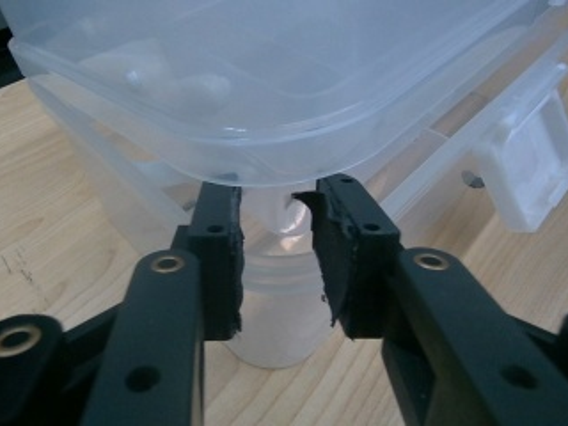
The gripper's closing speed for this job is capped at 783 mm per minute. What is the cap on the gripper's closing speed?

The closing speed is capped at 783 mm per minute.

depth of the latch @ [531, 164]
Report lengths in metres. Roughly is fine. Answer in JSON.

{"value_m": 0.21}

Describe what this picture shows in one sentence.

Two black gripper fingers are on either side of a small translucent cylindrical object in front of a clear plastic box with a tilted lid, on a light wood-grain surface.

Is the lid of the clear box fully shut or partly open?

Partly open

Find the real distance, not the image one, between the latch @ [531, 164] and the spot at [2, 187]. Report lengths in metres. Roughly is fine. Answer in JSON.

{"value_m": 0.34}

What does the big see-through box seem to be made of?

Clear plastic

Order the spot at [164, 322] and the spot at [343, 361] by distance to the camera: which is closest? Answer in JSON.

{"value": "spot at [164, 322]"}

